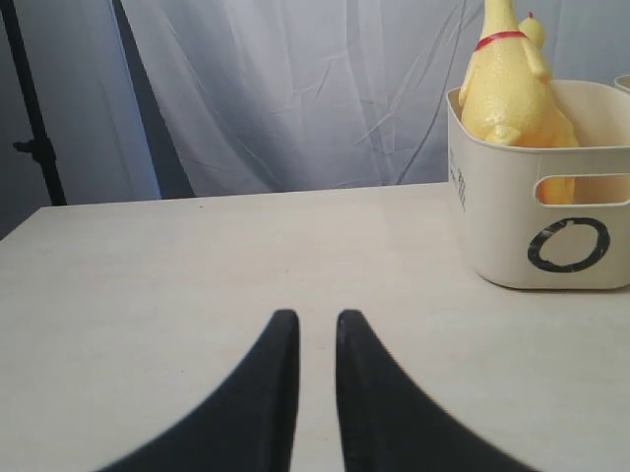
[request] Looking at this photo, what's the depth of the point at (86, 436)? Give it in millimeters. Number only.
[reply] 349
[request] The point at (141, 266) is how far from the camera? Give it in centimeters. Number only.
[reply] 54.9
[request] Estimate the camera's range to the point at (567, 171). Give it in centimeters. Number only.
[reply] 38.5
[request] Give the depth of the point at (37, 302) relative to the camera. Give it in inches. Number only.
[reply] 19.8
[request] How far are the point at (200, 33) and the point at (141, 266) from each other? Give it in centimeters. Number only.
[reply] 45.1
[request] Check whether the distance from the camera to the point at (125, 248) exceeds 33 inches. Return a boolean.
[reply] False
